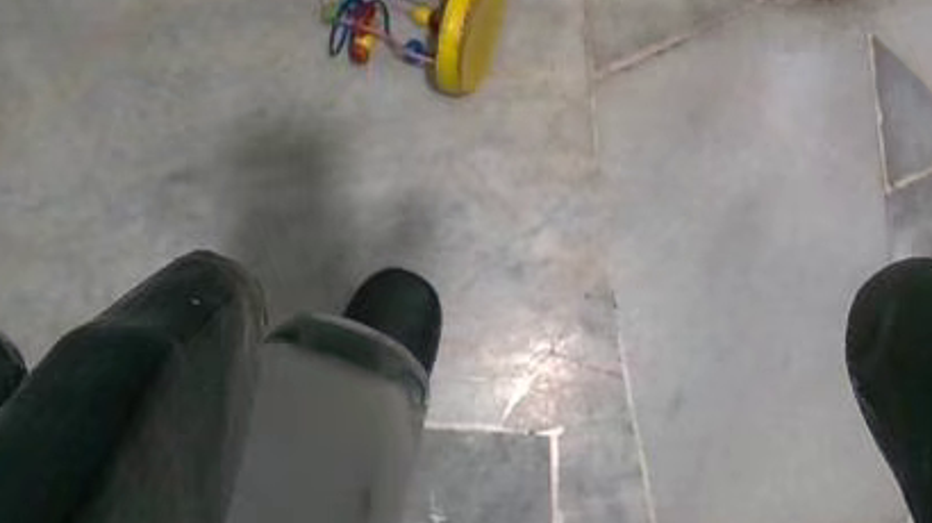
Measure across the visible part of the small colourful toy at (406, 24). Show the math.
Physical span ≈ 12.6 cm
Opposite edges: (323, 19), (500, 31)
Span in pixels = √((500 - 323)² + (31 - 19)²) = 177 px
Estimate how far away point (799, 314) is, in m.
0.662
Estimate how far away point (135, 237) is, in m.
0.649
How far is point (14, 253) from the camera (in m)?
0.646
